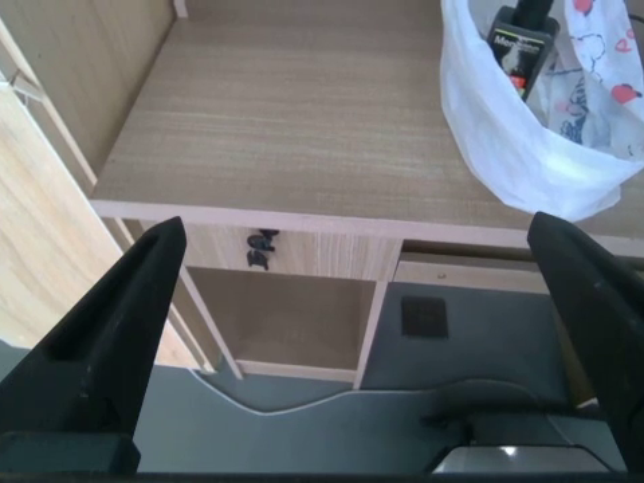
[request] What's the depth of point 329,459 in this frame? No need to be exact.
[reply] Depth: 94 cm.
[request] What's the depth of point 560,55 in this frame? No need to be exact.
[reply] Depth: 54 cm.
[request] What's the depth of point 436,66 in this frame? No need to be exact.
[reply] Depth: 56 cm.
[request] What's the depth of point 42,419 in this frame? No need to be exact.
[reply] Depth: 7 cm.
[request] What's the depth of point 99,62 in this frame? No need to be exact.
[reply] Depth: 46 cm.
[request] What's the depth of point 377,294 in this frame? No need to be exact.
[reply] Depth: 61 cm.
